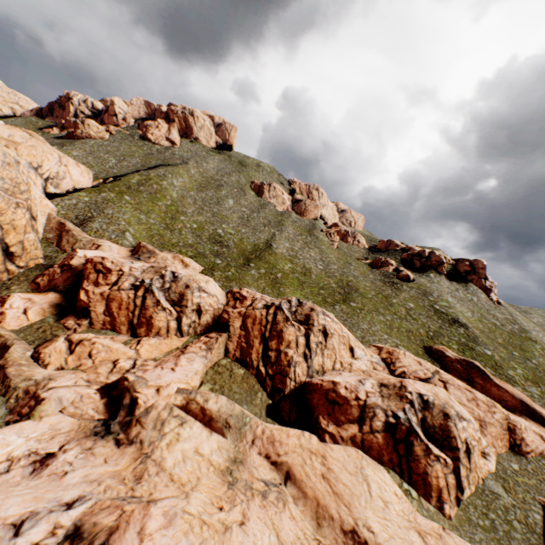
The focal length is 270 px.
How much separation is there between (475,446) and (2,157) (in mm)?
59451

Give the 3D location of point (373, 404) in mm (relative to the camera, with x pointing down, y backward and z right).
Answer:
(12285, -25281, 9362)

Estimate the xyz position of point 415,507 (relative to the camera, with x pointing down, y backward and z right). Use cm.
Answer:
(1825, -2112, 1112)

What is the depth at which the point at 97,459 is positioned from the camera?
17.5m

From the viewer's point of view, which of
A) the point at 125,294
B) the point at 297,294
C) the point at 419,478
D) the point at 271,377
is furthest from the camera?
the point at 297,294

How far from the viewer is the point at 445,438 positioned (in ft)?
80.4

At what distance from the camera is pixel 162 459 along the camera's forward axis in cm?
1789

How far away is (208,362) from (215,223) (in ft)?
140

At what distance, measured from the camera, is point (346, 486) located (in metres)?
19.9

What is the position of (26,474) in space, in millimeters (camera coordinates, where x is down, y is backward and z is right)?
(12130, -16344, -14735)

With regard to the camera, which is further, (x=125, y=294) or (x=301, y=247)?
(x=301, y=247)

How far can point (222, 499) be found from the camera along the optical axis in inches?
630

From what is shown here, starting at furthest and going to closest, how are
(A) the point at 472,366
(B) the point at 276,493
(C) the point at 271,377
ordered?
(A) the point at 472,366 → (C) the point at 271,377 → (B) the point at 276,493

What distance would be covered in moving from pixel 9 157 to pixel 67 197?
18.6m

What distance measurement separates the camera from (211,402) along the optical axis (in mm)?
23281

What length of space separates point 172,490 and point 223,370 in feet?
47.9

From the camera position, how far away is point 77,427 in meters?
20.0

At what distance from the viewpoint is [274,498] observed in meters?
18.4

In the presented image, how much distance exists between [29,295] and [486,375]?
58.6 meters

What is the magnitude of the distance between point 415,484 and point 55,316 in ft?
129

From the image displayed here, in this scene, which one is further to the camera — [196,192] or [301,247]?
[196,192]

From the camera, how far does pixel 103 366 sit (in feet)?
85.3

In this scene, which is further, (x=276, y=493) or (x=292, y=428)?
(x=292, y=428)
